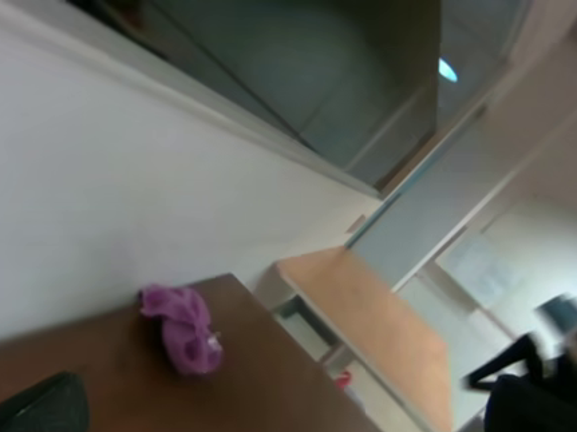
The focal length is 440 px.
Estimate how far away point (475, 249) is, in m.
2.466
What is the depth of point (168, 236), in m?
0.706
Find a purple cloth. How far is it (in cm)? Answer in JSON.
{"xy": [184, 328], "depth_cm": 73.5}
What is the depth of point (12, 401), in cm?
7.6
